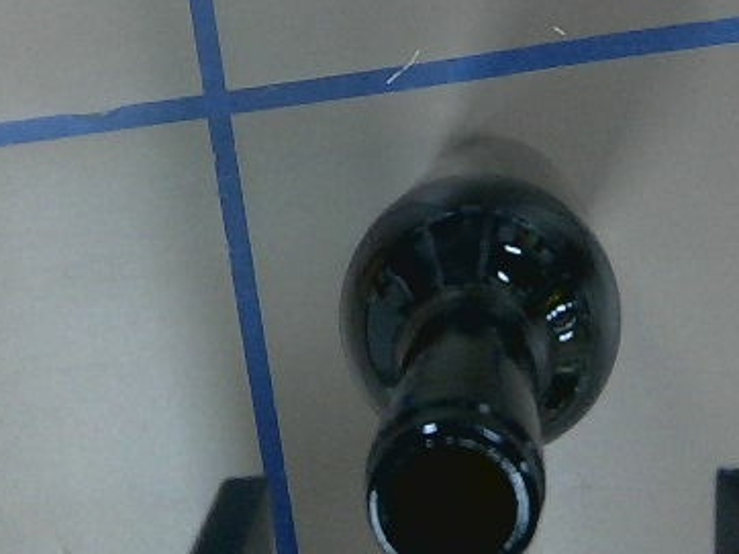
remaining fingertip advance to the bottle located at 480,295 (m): 0.05
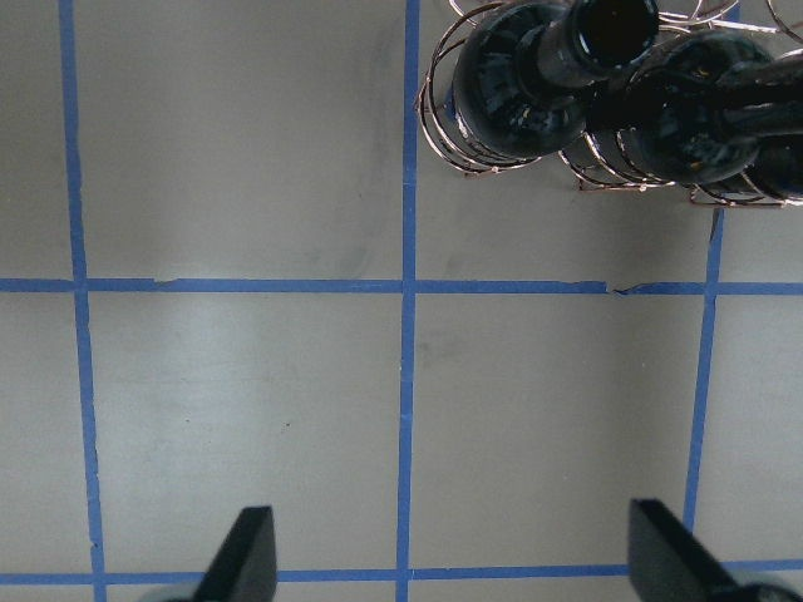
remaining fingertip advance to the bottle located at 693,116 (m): 0.11
